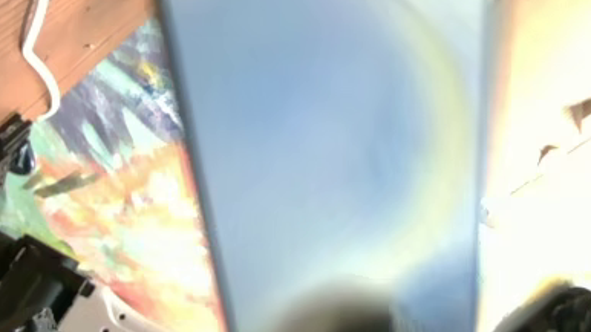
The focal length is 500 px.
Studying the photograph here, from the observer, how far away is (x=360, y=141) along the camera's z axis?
0.105m

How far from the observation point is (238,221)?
107 mm

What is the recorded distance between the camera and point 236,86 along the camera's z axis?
0.311 ft

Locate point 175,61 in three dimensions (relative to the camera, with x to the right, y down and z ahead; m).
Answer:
(-0.022, -0.019, 0.091)

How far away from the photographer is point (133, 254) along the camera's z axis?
133.5 cm

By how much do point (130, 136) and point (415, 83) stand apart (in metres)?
1.046

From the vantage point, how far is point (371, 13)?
3.68 inches

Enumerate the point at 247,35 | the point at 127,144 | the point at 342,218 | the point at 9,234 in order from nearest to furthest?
1. the point at 247,35
2. the point at 342,218
3. the point at 9,234
4. the point at 127,144

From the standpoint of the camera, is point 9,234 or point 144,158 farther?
point 144,158

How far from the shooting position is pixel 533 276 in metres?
1.117

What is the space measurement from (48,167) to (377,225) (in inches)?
48.45

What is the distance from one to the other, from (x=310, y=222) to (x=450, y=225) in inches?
1.42

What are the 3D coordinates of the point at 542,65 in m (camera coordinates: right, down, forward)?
(0.400, -0.164, 0.801)

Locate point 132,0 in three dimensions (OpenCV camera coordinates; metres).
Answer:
(-0.228, -0.231, 0.688)

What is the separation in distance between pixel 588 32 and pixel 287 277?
814mm

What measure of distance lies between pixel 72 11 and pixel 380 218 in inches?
19.83

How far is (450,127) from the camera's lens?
4.28 inches

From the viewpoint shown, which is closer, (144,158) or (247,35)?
(247,35)

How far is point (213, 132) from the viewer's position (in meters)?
0.098

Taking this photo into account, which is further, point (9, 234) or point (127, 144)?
point (127, 144)

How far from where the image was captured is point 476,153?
11.3 centimetres

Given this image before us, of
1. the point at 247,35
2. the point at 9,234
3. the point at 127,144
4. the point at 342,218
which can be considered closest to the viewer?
the point at 247,35

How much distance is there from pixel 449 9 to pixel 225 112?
48 millimetres
